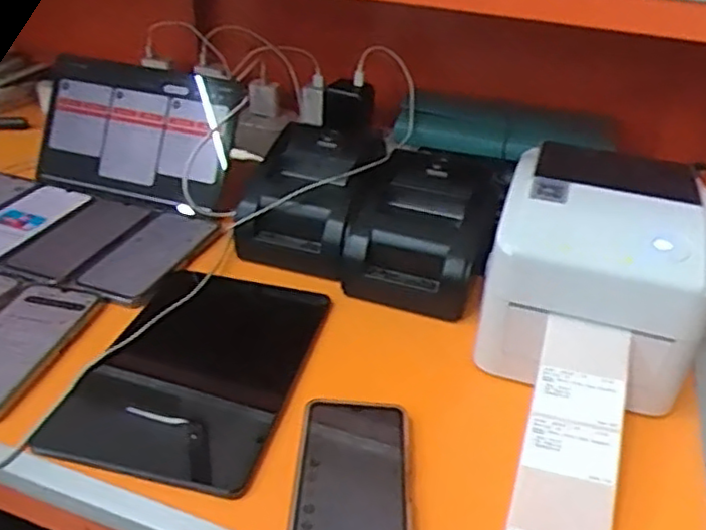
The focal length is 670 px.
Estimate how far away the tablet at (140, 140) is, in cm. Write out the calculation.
Edge pixels: (47, 113), (231, 147)
Actual size parallel to the image plane: about 23.1 cm
Size in pixels = sqrt((231 - 47)^2 + (147 - 113)^2) = 187 px
Distance from the camera = focal length * actual size / size in pixels = 670 * 23.1 / 187 = 82.8 cm
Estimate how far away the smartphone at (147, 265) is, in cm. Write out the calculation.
Edge pixels: (76, 284), (217, 226)
Actual size parallel to the image plane: about 16.1 cm
Size in pixels = sqrt((217 - 76)^2 + (284 - 226)^2) = 152 px
Distance from the camera = focal length * actual size / size in pixels = 670 * 16.1 / 152 = 71.0 cm
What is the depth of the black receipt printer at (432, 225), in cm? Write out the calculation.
Edge pixels: (440, 151), (399, 309)
Actual size parallel to the image plane: about 16.8 cm
Size in pixels = sqrt((440 - 399)^2 + (309 - 151)^2) = 163 px
Distance from the camera = focal length * actual size / size in pixels = 670 * 16.8 / 163 = 69.1 cm
